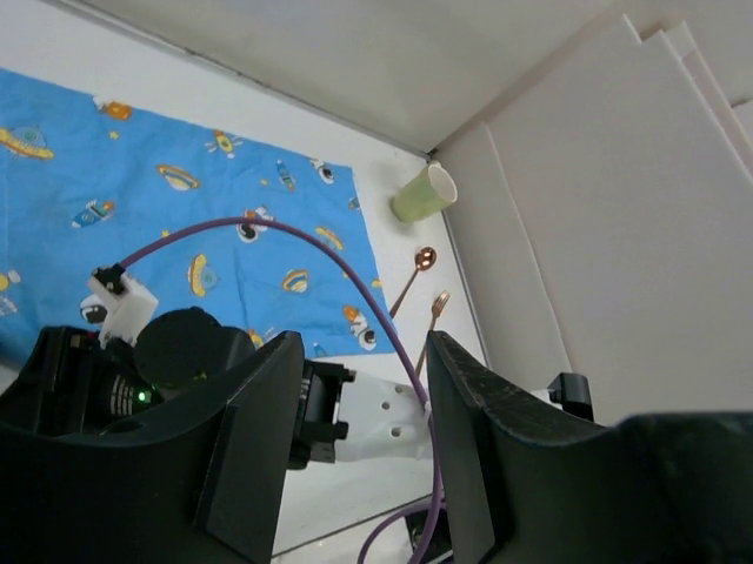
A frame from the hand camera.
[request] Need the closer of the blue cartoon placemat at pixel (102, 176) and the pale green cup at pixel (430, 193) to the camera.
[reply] the blue cartoon placemat
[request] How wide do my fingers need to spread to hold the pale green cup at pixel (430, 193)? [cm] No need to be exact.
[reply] 8 centimetres
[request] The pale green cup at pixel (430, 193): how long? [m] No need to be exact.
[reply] 0.13 metres
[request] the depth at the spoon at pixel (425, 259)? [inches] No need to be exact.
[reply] 36 inches
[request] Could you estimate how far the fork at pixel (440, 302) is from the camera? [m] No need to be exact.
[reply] 0.91 metres
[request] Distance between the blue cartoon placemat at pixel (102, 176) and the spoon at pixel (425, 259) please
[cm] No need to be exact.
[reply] 57 centimetres
